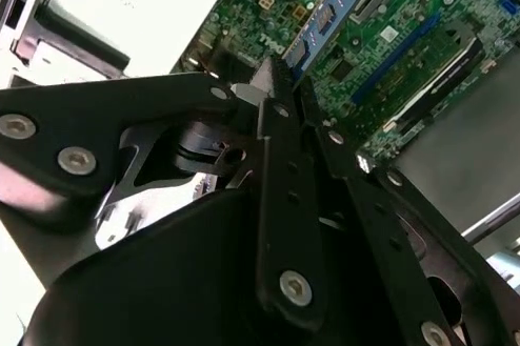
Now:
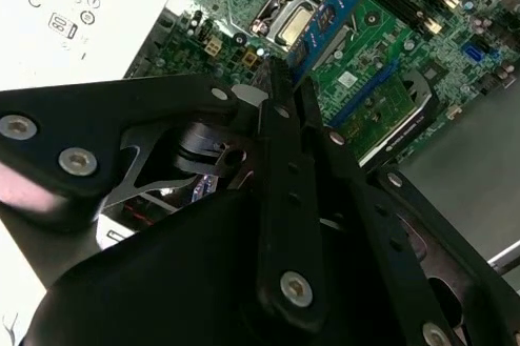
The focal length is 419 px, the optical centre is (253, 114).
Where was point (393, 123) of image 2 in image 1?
[438, 66]
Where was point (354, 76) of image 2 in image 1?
[395, 30]
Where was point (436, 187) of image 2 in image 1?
[472, 135]
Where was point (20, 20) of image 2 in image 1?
out of view
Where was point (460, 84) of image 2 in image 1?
[495, 38]
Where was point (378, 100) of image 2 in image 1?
[421, 50]
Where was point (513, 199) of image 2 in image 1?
out of view
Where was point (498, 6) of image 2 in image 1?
out of view
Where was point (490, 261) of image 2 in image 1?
out of view
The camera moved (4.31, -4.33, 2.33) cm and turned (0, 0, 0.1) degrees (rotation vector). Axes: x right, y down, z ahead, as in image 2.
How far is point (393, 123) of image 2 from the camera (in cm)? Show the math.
Same point in image 1: (438, 66)
Lens distortion: small
Without the rotation = (438, 66) rotated by (0, 0, -0.1) degrees = (438, 66)
Disparity in y = 66 - 123 = -57 px
Pixels from centre = 66 - 114 = -48 px
Depth = (focal length * move down - pixels from centre * move ahead) / disparity = (419 * (-4.33) - (-48) * 2.33) / (-57) = (-1814.27 - (-111.84)) / (-57) = -1702.43 / (-57) = 29.9 cm
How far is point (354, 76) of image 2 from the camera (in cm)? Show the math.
Same point in image 1: (395, 30)
Lens distortion: small
Without the rotation = (395, 30) rotated by (0, 0, -0.1) degrees = (395, 30)
Disparity in y = 30 - 76 = -46 px
Pixels from centre = 30 - 114 = -84 px
Depth = (focal length * move down - pixels from centre * move ahead) / disparity = (419 * (-4.33) - (-84) * 2.33) / (-46) = (-1814.27 - (-195.72)) / (-46) = -1618.55 / (-46) = 35.2 cm
